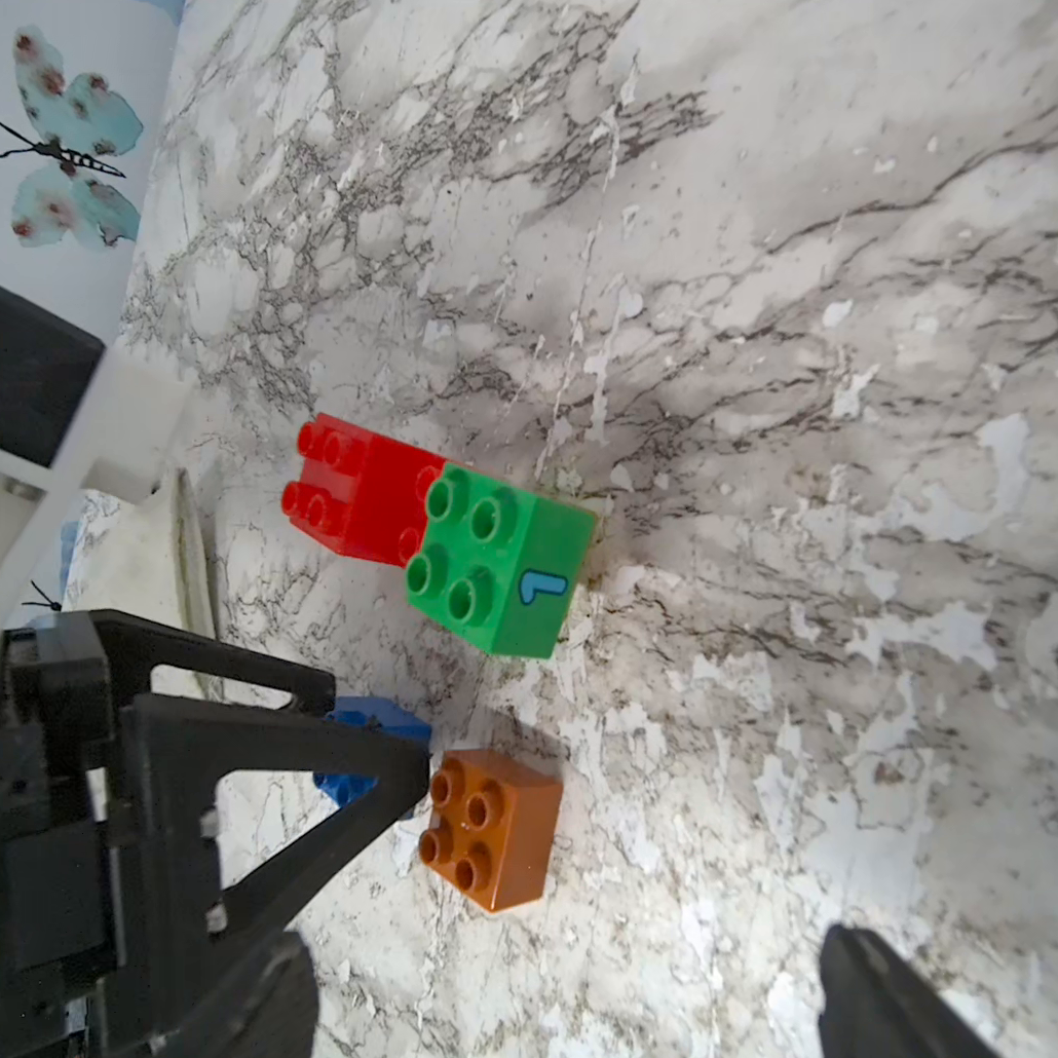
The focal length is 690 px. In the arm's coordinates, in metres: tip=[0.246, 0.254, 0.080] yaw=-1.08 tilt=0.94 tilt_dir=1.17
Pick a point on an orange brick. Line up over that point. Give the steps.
Orange brick: pixel (485, 830)
Going straight down, the gripper lands at: (780, 895)
Offset right in the picture ≈ -0.070 m
Offset up in the picture ≈ 0.009 m
Picture right, in the arm's axes = (cos(yaw), sin(yaw)) = (cos(-1.08), sin(-1.08)) = (0.471, -0.882)
Picture up, in the arm's axes = (-sin(yaw), cos(yaw)) = (0.882, 0.471)
Move = offset right × picture right + offset up × picture up = -0.070 × (0.471, -0.882) + 0.009 × (0.882, 0.471) = (-0.025, 0.066) m
Goal = tip + move = (0.246, 0.254) + (-0.025, 0.066) = (0.221, 0.320) m
Distance to move = √((-0.025)² + 0.066²) = 0.071 m
Lined up before moving (within 0.02 m)? 0.071 ≥ 0.02, so no
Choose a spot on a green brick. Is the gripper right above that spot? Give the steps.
Green brick: pixel (496, 570)
Going straight down, the gripper lands at: (780, 895)
Offset right in the picture ≈ -0.030 m
Offset up in the picture ≈ 0.061 m
Picture right, in the arm's axes = (cos(yaw), sin(yaw)) = (cos(-1.08), sin(-1.08)) = (0.471, -0.882)
Picture up, in the arm's axes = (-sin(yaw), cos(yaw)) = (0.882, 0.471)
Move = offset right × picture right + offset up × picture up = -0.030 × (0.471, -0.882) + 0.061 × (0.882, 0.471) = (0.040, 0.055) m
Goal = tip + move = (0.246, 0.254) + (0.040, 0.055) = (0.286, 0.309) m
Distance to move = √(0.040² + 0.055²) = 0.068 m
Lined up (within 0.02 m)? 0.068 ≥ 0.02, so no
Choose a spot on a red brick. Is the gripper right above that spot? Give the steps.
Red brick: pixel (361, 494)
Going straight down, the gripper lands at: (780, 895)
Offset right in the picture ≈ -0.077 m
Offset up in the picture ≈ 0.087 m
Picture right, in the arm's axes = (cos(yaw), sin(yaw)) = (cos(-1.08), sin(-1.08)) = (0.471, -0.882)
Picture up, in the arm's axes = (-sin(yaw), cos(yaw)) = (0.882, 0.471)
Move = offset right × picture right + offset up × picture up = -0.077 × (0.471, -0.882) + 0.087 × (0.882, 0.471) = (0.040, 0.109) m
Goal = tip + move = (0.246, 0.254) + (0.040, 0.109) = (0.286, 0.363) m
Distance to move = √(0.040² + 0.109²) = 0.116 m
Lined up (within 0.02 m)? 0.116 ≥ 0.02, so no
